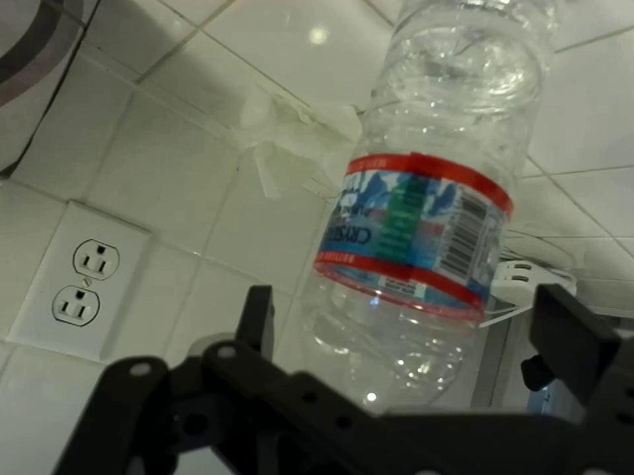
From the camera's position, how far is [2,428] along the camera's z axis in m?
0.355

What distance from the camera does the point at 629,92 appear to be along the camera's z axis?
8.94 inches

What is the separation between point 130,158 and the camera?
1.333ft

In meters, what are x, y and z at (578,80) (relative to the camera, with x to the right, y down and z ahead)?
(0.123, -0.074, 0.230)

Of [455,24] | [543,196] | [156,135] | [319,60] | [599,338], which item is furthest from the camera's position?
[156,135]

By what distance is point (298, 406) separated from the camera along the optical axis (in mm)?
88

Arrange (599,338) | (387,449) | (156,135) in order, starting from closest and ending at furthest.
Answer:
(387,449) < (599,338) < (156,135)

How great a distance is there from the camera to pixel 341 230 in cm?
16.4

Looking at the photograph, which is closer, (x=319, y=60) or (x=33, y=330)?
(x=319, y=60)

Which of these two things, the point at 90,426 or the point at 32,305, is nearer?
the point at 90,426

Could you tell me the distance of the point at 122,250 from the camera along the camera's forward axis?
0.402 meters

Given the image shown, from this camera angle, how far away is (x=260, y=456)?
0.098 metres

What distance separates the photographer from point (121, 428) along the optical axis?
0.089 m

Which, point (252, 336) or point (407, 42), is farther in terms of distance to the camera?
point (407, 42)

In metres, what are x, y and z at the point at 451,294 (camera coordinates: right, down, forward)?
(0.041, 0.018, 0.149)

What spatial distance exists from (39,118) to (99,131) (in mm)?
131

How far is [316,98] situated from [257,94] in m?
0.047

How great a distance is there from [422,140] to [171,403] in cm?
11.1

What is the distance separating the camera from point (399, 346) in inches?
6.01

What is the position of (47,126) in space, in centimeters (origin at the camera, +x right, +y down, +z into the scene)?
(-20.6, -8.5, 37.1)

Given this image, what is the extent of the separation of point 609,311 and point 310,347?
0.549m

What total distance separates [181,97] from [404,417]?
1.200 feet

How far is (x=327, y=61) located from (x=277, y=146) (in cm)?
9.0
